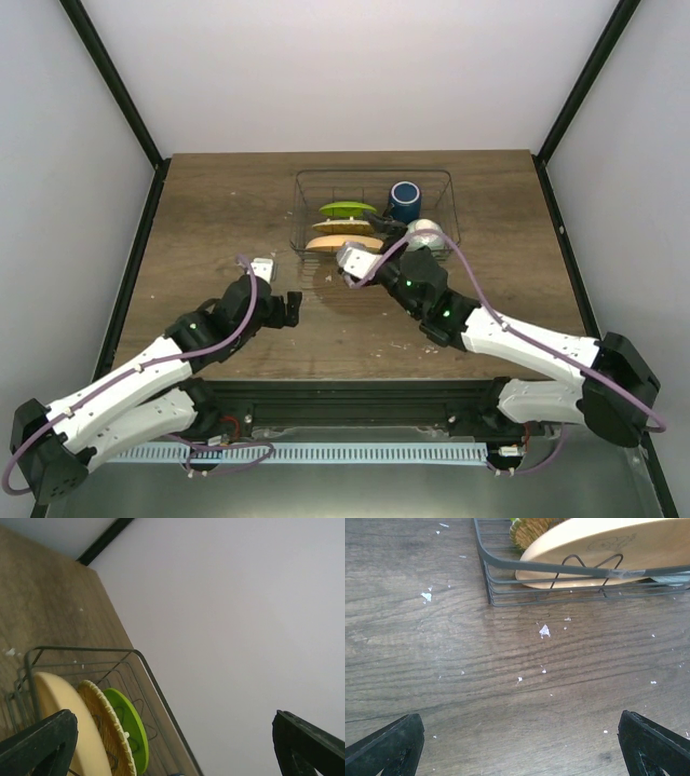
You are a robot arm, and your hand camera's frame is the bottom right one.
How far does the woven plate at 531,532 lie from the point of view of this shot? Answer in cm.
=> Somewhere near 27.0 centimeters.
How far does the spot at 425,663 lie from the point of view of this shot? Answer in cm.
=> Somewhere near 24.2 centimeters.
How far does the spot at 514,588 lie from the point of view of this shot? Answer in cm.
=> Somewhere near 30.9 centimeters.
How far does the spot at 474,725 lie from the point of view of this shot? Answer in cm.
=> Somewhere near 22.7 centimeters.
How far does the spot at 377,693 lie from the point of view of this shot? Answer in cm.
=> Somewhere near 22.1 centimeters.
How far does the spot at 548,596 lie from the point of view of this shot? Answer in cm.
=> Somewhere near 31.6 centimeters.
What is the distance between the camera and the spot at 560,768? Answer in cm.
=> The spot at 560,768 sits about 22.6 centimeters away.
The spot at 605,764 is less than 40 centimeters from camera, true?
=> Yes.
